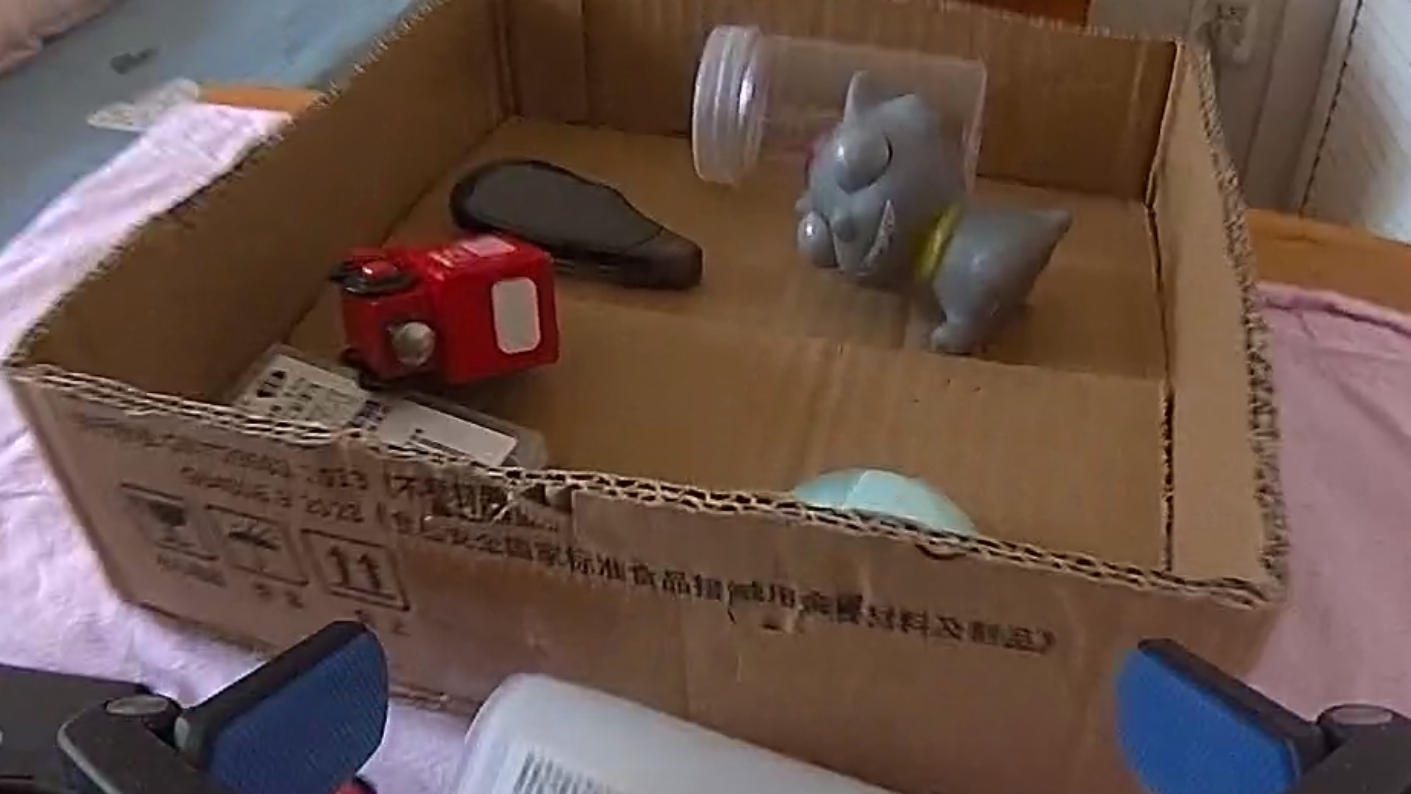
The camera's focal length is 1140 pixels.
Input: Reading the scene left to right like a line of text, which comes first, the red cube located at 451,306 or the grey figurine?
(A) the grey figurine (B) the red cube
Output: B
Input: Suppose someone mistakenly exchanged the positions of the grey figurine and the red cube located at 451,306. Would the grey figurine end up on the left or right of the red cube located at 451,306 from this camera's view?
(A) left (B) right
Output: A
